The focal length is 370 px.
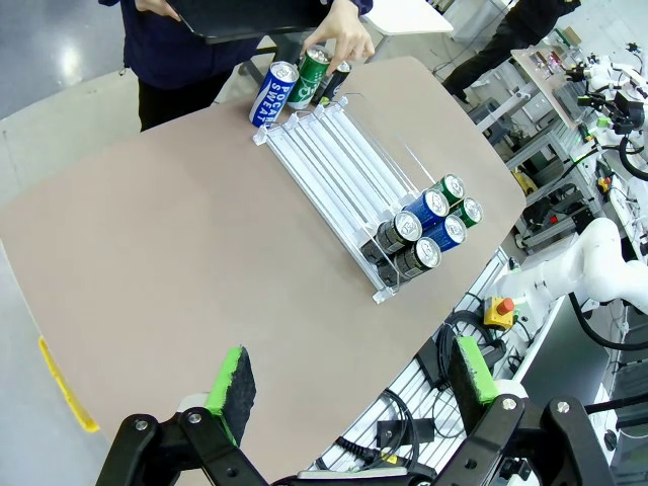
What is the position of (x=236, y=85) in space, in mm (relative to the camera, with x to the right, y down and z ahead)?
(-483, -899, 1861)

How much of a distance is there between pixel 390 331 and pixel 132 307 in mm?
427

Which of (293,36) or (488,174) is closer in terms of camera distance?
(488,174)

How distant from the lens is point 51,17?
147.6 cm

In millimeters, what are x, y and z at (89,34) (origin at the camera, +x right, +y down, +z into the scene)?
(-1362, -1239, 1563)

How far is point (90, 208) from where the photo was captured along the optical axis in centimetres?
48.0

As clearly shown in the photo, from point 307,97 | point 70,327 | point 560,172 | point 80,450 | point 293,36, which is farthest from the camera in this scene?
point 560,172

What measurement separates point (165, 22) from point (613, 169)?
3043 mm

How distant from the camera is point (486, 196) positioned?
919mm

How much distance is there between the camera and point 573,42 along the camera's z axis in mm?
2559

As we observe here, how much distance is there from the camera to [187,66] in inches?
27.54

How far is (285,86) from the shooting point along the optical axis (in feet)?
1.910

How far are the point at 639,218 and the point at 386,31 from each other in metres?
2.339

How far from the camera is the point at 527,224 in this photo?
2.476 meters

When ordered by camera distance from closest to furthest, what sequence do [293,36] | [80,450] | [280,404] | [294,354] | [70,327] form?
[70,327] → [280,404] → [294,354] → [80,450] → [293,36]

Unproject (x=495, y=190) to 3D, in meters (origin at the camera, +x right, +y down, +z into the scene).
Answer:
(0.487, -0.161, 0.954)

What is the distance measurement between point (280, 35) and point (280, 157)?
1291 millimetres

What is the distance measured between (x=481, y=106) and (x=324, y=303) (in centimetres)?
233.8

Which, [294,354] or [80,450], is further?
[80,450]

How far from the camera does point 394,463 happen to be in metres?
0.655

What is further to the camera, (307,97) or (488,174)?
(488,174)

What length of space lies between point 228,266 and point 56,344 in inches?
11.30

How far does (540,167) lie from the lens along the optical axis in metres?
2.512
